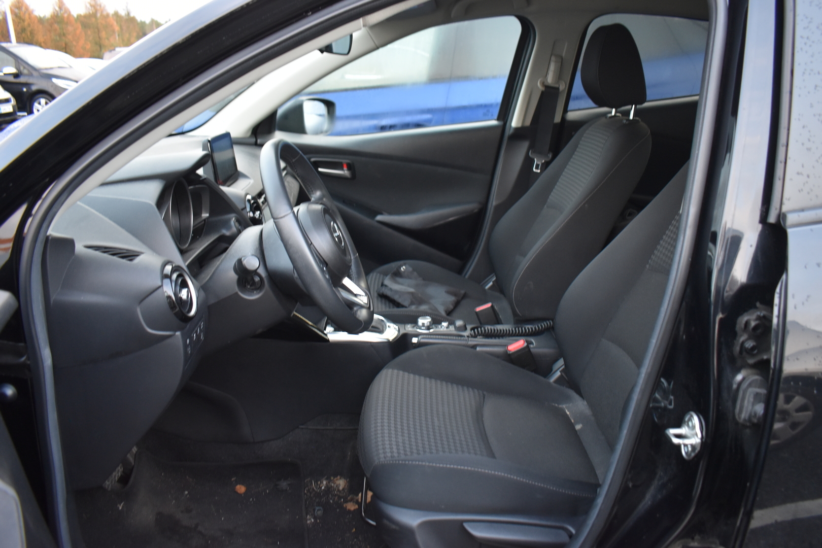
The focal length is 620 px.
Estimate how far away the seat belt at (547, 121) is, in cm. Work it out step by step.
Edge pixels: (554, 54), (541, 171)
Real span ≈ 38.0 cm
Span in pixels = √((554 − 541)² + (171 − 54)²) = 118 px
Distance from the camera = focal length × real span ÷ span in pixels = 620 × 38.0 ÷ 118 = 199.7 cm
